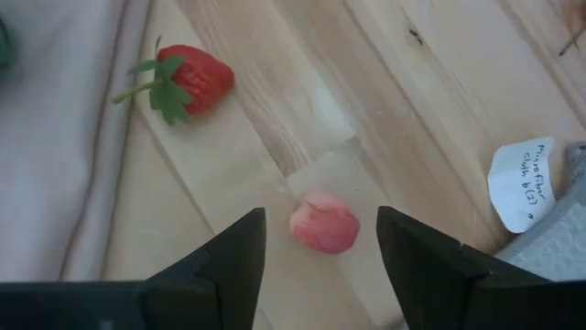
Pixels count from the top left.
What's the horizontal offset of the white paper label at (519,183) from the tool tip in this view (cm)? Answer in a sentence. Lining my fingers up with the white paper label at (519,183) takes a sideways move of 10.8 cm to the right.
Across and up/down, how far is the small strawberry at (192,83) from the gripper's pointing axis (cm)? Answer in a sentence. Aligning the claw with the small strawberry at (192,83) in the gripper's frame takes 5.5 cm to the left and 4.4 cm up.
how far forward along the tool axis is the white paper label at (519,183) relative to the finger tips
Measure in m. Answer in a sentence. Only counting the approach direction, the white paper label at (519,183) is forward of the fingertip plane by 0.046 m.
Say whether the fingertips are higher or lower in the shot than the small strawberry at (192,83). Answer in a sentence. In the shot, the fingertips appear lower than the small strawberry at (192,83).
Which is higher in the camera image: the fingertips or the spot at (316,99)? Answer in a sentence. In the camera image, the spot at (316,99) appears higher than the fingertips.
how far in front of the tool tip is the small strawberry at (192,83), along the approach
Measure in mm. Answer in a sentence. The remaining forward travel before the fingers are even with the small strawberry at (192,83) is 38 mm.
